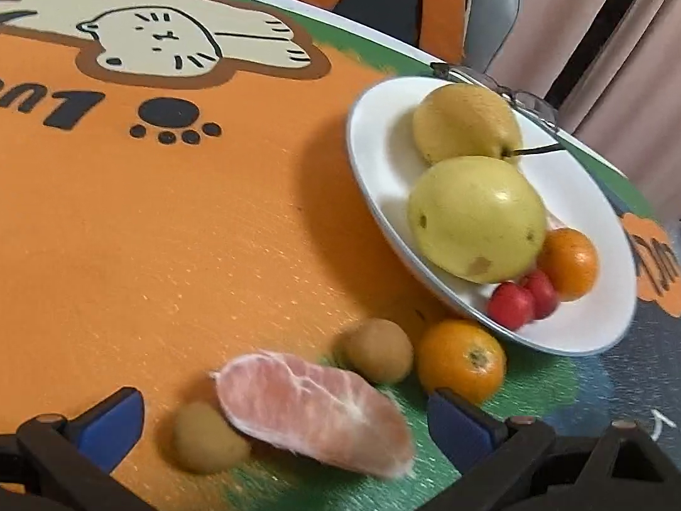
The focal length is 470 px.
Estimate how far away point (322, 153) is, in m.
0.27
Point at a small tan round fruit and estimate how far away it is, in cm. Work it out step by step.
Position in the image: (206, 445)
Edge pixels: (176, 413), (229, 468)
Size in the image = sqrt((229 - 176)^2 + (468 - 413)^2) = 76 px
Physical size ≈ 2.6 cm
Depth = focal length * physical size / size in the image = 470 * 2.6 / 76 = 16.1 cm
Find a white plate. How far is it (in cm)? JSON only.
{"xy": [387, 164], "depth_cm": 25.5}
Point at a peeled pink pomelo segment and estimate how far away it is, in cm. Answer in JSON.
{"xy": [325, 413], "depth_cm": 15.3}
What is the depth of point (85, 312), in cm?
18.4
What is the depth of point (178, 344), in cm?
18.7
